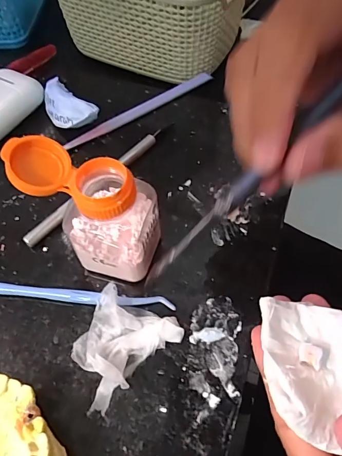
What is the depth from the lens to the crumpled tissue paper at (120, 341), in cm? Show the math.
Edges: (145, 310), (87, 414)
True span parallel to the image plane: about 6.2 cm
Span in pixels = sqrt((145 - 87)^2 + (414 - 310)^2) = 119 px
Focal length: about 370 px
Distance from the camera = focal length * true span / span in pixels = 370 * 6.2 / 119 = 19.3 cm
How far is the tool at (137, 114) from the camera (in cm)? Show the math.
Edges: (64, 148), (210, 75)
True span parallel to the image plane: about 12.9 cm
Span in pixels = sqrt((210 - 64)^2 + (148 - 75)^2) = 163 px
Distance from the camera = focal length * true span / span in pixels = 370 * 12.9 / 163 = 29.3 cm
